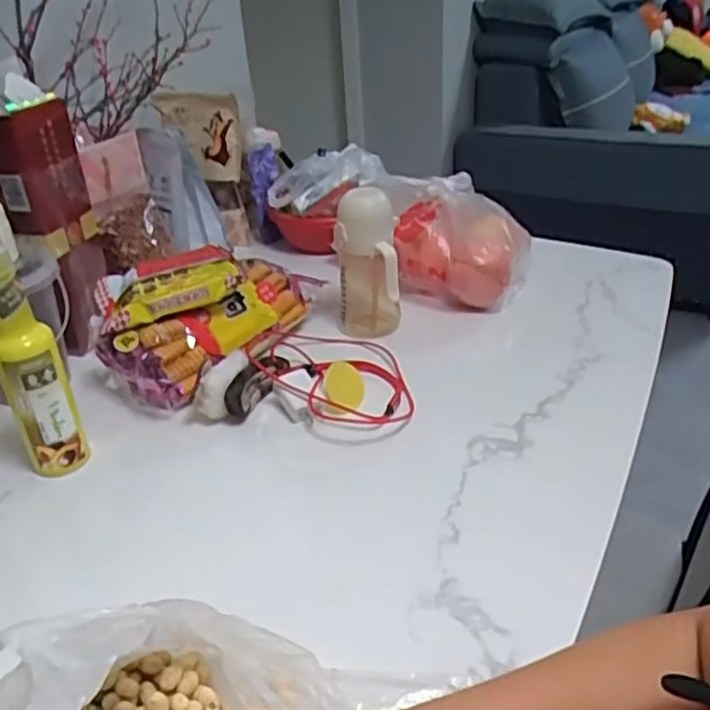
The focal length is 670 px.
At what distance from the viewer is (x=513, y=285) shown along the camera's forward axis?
2.904 ft

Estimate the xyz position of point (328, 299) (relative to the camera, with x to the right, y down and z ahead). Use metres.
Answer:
(-0.035, -0.074, 0.891)

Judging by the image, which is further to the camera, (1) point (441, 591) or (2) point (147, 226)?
(2) point (147, 226)

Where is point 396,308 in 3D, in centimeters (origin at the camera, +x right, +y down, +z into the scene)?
(5.2, -5.8, 84.0)

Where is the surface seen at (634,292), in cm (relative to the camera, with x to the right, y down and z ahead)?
(35.9, -8.0, 86.1)

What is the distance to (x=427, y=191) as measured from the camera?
2.904 ft

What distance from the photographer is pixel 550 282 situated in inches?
36.84

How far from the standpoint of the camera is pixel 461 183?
0.878 metres

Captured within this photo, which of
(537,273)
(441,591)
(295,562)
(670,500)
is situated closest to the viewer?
(441,591)

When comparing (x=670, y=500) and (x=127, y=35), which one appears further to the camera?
(x=670, y=500)

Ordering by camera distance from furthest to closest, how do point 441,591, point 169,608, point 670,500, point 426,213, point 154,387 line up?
point 670,500
point 426,213
point 154,387
point 441,591
point 169,608

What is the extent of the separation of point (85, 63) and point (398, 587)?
2.790ft

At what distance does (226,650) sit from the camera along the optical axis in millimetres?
403

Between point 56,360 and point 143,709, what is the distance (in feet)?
1.023

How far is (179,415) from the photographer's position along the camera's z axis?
695 millimetres

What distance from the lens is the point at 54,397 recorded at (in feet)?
1.948

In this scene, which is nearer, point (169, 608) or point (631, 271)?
point (169, 608)

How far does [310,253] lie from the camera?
1061 mm

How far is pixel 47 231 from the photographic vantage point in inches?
30.44

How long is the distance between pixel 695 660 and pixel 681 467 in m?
1.427

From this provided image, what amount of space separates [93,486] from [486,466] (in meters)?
0.360

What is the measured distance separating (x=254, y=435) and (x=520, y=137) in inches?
79.53

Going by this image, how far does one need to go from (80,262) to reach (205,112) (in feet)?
1.160
